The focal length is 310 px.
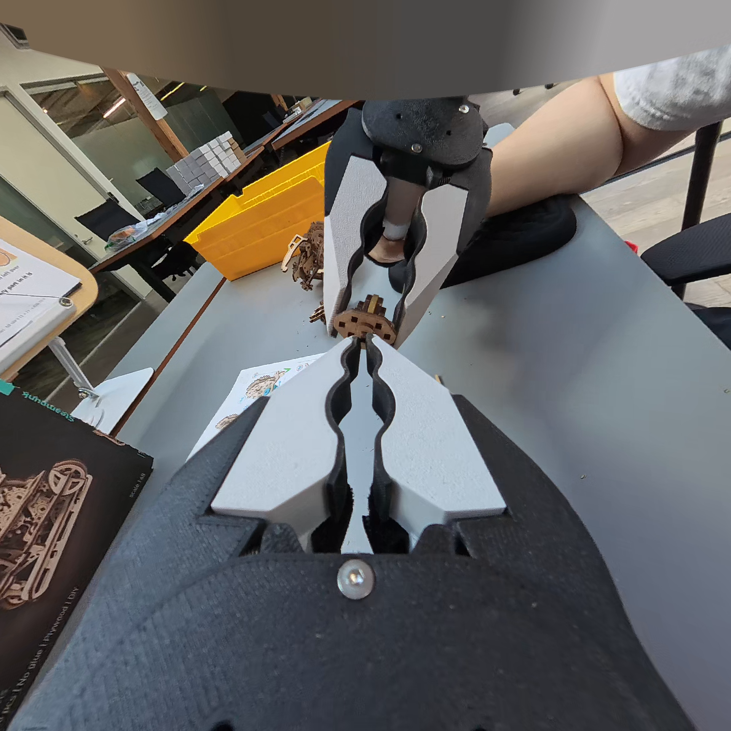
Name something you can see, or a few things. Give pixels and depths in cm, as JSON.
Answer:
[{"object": "wooden disc assembly", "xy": [364, 324], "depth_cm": 15.5}, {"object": "grey worktop", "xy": [554, 396], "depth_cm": 19.4}]

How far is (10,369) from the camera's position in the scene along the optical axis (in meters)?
0.34

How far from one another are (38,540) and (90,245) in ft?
17.04

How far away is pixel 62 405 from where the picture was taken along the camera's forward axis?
299.0 cm

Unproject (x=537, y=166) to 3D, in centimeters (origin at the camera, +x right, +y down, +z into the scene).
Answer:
(16.1, -18.6, 28.7)

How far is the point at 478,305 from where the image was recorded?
27.6 cm

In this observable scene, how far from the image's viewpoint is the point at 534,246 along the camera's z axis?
0.911 feet

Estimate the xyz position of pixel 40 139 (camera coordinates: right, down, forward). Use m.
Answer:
(-3.916, -2.718, 3.696)

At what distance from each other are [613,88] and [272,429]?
411mm

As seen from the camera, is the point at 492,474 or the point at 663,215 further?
the point at 663,215

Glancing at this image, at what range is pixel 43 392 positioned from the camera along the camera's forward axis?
11.475 feet

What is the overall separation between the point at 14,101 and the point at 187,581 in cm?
608.9

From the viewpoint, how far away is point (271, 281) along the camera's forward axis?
529 mm

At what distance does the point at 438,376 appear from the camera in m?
0.24

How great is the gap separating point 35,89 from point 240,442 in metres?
6.44

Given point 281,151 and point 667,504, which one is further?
point 281,151

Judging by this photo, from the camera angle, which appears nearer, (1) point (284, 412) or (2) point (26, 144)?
(1) point (284, 412)

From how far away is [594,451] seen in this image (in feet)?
0.54
